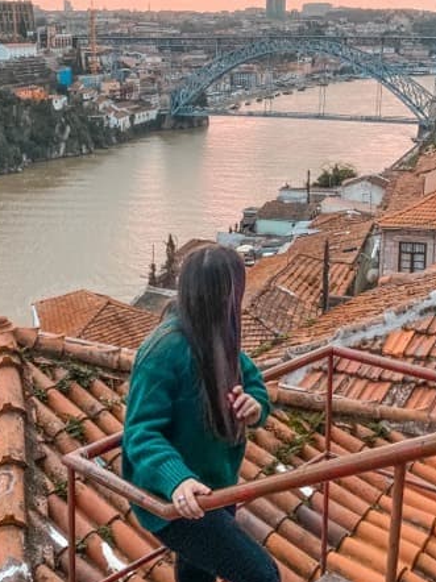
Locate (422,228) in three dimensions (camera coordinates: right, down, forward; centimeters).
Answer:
(397, -123, 1538)

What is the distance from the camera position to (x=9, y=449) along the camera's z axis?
3394mm

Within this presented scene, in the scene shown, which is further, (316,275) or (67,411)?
(316,275)

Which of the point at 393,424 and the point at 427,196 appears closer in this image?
the point at 393,424

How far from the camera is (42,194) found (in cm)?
4858

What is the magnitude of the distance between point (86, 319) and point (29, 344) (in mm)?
11928

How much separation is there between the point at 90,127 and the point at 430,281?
207ft

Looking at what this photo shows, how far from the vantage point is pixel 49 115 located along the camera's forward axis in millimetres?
66167

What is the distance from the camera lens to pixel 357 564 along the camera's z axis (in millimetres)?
3283

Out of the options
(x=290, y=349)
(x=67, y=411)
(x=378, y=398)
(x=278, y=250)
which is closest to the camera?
(x=67, y=411)

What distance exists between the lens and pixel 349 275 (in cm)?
1779

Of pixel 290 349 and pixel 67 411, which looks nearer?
pixel 67 411

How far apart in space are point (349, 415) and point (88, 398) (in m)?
1.49

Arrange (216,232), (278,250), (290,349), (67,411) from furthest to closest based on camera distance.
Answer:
(216,232) → (278,250) → (290,349) → (67,411)

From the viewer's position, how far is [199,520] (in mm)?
2037

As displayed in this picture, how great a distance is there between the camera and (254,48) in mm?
70271

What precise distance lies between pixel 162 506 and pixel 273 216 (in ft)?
96.1

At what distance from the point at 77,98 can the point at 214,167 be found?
85.2 feet

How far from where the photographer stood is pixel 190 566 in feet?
7.20

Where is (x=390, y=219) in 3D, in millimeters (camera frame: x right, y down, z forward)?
(3454, -1451, 15824)

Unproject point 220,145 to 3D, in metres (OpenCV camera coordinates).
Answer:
(0.22, -12.31, 65.88)

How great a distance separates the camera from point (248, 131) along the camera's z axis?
245 feet

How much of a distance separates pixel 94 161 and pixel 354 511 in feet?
197
